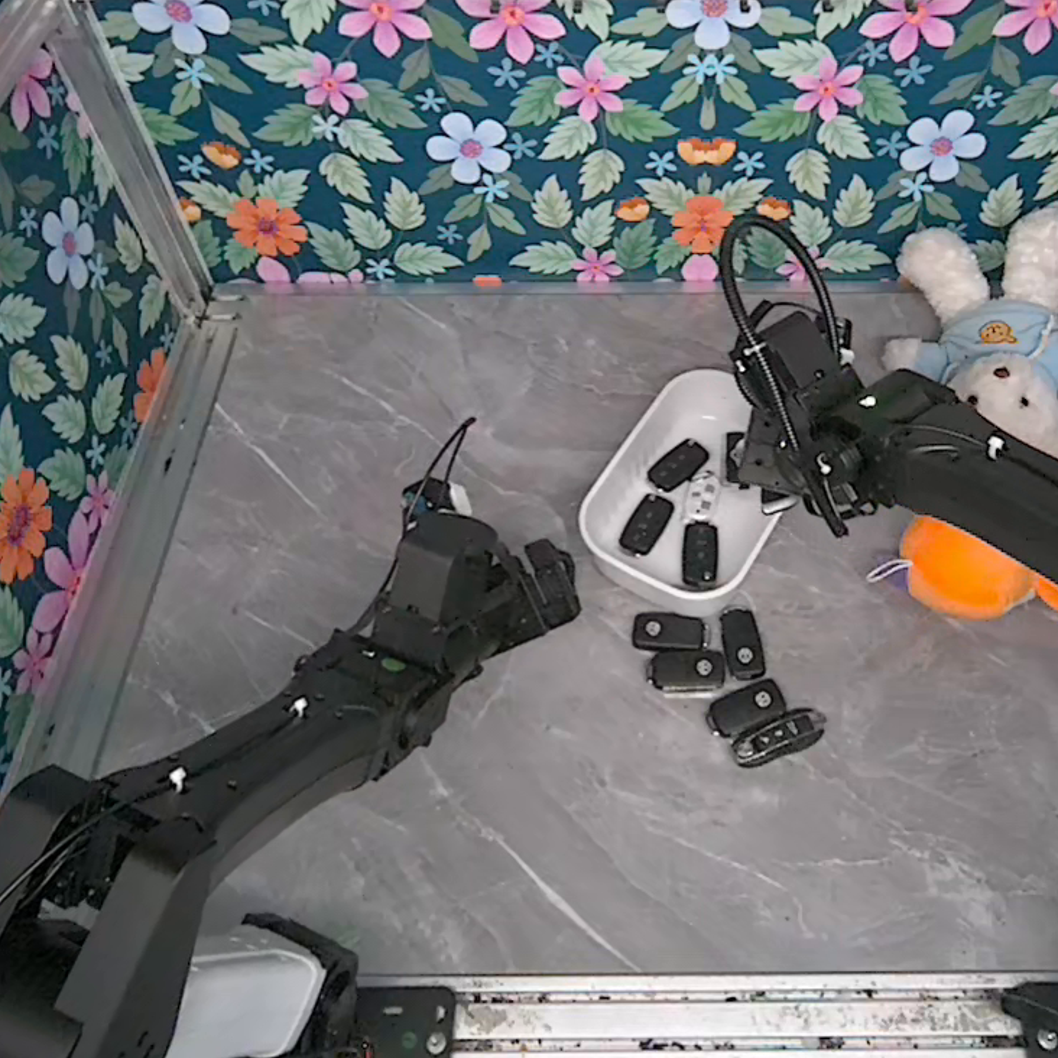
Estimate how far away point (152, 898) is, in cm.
42.8
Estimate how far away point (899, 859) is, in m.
0.84
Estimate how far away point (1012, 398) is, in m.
1.01
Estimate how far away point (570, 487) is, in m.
1.06
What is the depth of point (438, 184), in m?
1.15
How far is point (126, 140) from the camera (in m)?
1.07
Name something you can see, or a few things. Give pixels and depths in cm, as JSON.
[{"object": "aluminium front rail", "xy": [538, 1042], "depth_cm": 76.6}, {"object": "black car key", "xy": [759, 703], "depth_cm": 90.4}, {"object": "black key with chrome trim", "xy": [788, 732], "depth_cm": 88.3}, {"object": "black car key below", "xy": [672, 667], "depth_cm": 92.4}, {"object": "black car key", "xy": [658, 629], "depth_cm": 94.0}]
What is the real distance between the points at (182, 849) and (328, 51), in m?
0.79
